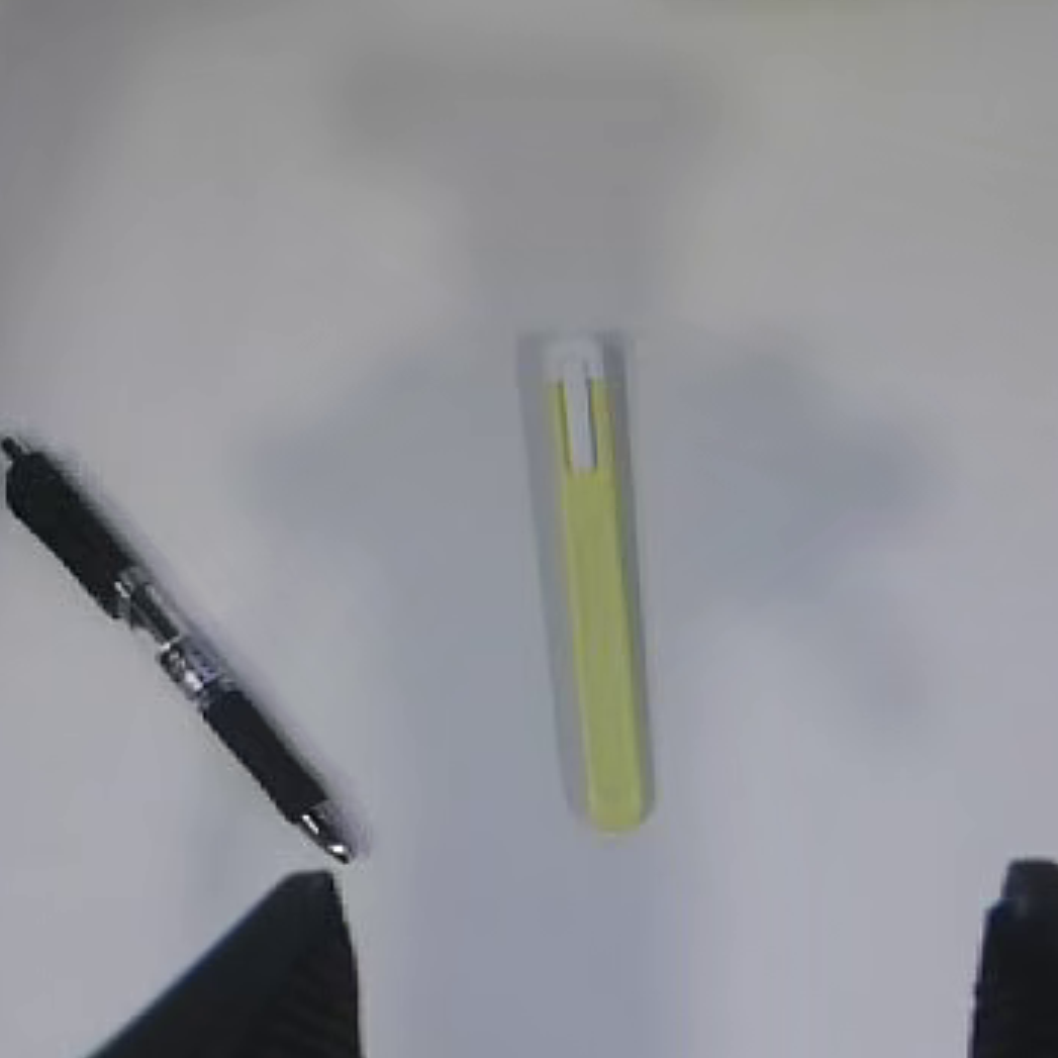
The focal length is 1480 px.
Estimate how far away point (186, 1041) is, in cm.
9.0
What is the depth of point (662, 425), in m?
0.397
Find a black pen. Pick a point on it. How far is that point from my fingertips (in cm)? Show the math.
Where the fingertips would meet: at (654, 908), depth ≈ 12.1 cm
Black pen: at (40, 495), depth ≈ 39.8 cm
Forward = object depth − fingertip depth = 39.8 − 12.1 = 27.7 cm
Right of the fingertips ≈ -16.6 cm
Down from the fingertips ≈ -5.2 cm
Total distance = √(forward² + right² + down²) = √(27.7² + (-16.6)² + (-5.2)²) = 32.7 cm
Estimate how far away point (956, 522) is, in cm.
38.7
